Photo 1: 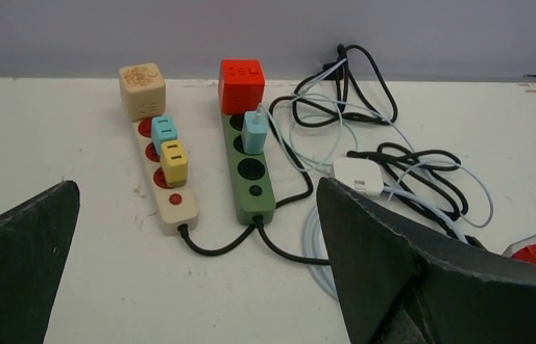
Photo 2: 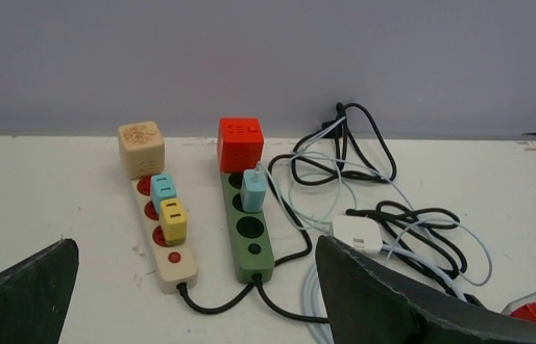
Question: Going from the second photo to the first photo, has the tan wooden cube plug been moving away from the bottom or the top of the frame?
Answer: the bottom

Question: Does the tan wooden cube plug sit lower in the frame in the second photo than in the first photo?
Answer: yes

